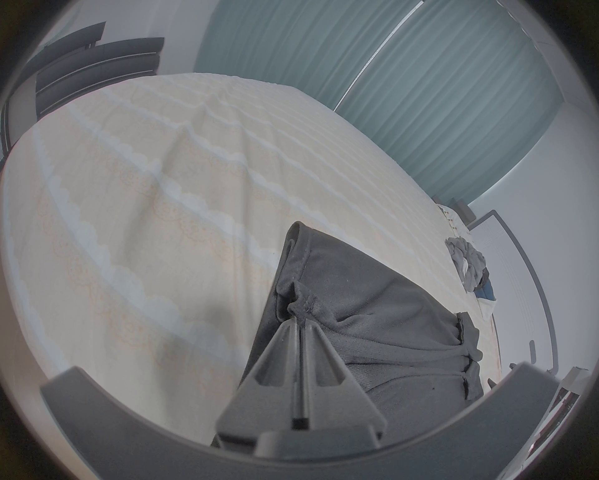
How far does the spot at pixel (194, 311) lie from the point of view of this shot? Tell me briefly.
82 millimeters from the camera.
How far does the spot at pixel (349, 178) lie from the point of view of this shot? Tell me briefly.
297 millimeters from the camera.
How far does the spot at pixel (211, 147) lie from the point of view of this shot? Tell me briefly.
157 millimeters from the camera.
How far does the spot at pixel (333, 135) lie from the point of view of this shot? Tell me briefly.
447 millimeters from the camera.
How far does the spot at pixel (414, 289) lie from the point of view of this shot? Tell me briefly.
188 millimeters from the camera.
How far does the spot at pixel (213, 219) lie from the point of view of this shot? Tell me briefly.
118 millimeters from the camera.
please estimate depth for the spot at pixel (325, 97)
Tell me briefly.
Depth: 1088 millimeters.
